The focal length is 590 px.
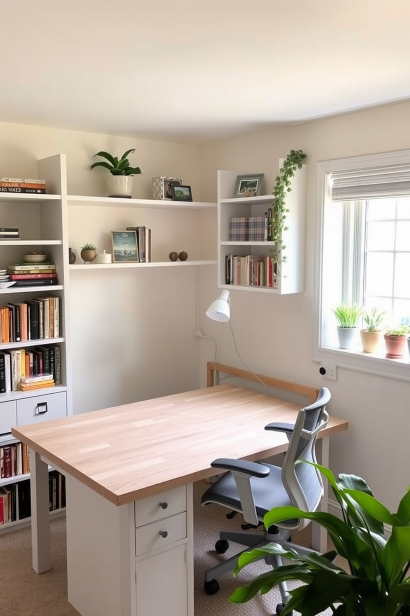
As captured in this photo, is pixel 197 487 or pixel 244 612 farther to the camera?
pixel 197 487

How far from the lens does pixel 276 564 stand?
292cm

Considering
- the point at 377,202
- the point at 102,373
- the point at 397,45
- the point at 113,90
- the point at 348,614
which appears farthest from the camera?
the point at 102,373

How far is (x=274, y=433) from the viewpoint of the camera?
10.00ft

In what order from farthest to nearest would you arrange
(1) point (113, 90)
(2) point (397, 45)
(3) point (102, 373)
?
(3) point (102, 373), (1) point (113, 90), (2) point (397, 45)

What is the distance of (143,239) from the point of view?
3.90 m

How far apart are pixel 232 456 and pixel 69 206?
1945 millimetres

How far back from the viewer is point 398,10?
1.78m

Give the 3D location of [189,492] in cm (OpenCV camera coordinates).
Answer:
(-6, 79, 252)

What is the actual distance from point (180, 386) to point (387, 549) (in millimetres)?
3128

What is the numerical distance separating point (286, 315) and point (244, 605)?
66.9 inches

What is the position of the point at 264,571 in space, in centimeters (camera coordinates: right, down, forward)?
(32, 139, 311)

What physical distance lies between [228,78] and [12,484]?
2576 millimetres

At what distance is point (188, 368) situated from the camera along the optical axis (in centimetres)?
450

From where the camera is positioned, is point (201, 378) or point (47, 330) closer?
point (47, 330)

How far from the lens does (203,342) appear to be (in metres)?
4.49

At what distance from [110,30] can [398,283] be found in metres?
2.13

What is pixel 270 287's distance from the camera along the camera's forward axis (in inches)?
139

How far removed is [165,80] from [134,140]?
149 centimetres

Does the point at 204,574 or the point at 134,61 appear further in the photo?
the point at 204,574

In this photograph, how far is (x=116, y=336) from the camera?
4.07 metres

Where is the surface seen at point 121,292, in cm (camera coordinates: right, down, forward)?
(-58, -10, 407)

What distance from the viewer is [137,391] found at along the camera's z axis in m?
4.22
